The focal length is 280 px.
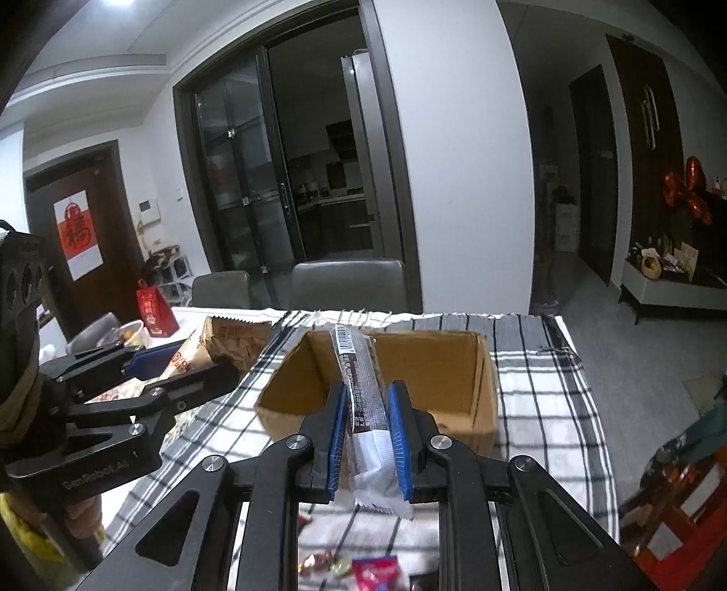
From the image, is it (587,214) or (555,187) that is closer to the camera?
(587,214)

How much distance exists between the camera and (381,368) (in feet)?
1.23

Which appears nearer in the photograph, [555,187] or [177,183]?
[177,183]

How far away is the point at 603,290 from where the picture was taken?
6.218ft

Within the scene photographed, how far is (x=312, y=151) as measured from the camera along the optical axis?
10.819 ft

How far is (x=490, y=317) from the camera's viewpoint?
607mm

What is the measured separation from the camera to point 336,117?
2941mm

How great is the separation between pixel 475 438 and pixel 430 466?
0.15m

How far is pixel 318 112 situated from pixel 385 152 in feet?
8.39

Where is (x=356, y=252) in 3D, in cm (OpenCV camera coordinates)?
(-13.7, -78.1, 353.0)

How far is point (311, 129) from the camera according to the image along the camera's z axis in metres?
3.11

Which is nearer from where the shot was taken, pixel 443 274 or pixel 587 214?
pixel 443 274

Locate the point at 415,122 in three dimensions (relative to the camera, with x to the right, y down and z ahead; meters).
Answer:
(0.220, -0.874, 1.061)

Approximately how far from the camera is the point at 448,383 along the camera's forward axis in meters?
0.36

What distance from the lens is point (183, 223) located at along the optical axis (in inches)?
70.48

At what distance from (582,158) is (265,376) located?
352.1 centimetres

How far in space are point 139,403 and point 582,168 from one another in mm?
3635
